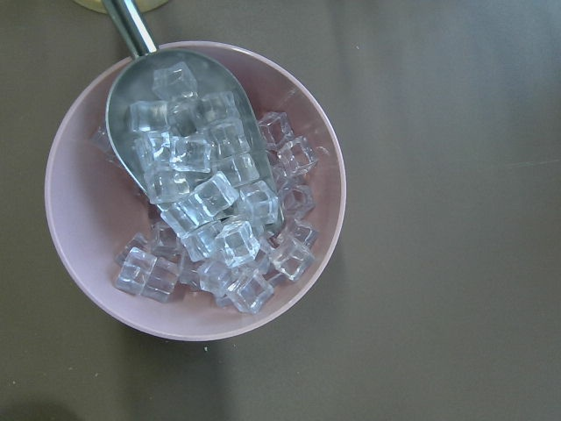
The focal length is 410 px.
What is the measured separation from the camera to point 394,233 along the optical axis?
1.215ft

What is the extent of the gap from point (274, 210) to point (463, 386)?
25.0 centimetres

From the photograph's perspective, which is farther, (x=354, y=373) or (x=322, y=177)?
(x=354, y=373)

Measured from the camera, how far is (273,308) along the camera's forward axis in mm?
276

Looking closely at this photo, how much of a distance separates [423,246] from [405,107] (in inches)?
5.07

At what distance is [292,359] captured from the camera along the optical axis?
364 millimetres

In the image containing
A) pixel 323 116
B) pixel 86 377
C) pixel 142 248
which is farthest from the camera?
pixel 86 377

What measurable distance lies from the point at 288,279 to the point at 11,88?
0.308 metres

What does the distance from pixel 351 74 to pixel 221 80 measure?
0.506ft

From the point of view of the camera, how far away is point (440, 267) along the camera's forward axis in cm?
37.0

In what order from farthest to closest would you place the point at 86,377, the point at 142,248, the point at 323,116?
1. the point at 86,377
2. the point at 142,248
3. the point at 323,116

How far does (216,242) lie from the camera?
27.8 centimetres

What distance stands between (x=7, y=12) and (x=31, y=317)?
0.280 meters

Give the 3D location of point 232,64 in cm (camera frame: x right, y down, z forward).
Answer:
(-3.4, -10.2, 28.6)

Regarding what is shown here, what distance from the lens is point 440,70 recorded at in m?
0.377

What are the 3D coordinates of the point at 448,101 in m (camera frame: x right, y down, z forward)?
(0.155, -0.100, 0.376)

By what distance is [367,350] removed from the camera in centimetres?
36.6

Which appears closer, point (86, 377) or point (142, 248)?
point (142, 248)

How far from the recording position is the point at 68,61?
37.1 centimetres

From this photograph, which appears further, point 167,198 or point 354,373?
point 354,373

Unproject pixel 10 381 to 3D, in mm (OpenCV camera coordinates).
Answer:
(-240, 153, 358)

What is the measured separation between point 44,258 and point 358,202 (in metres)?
0.287

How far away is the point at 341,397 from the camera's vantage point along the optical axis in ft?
1.193
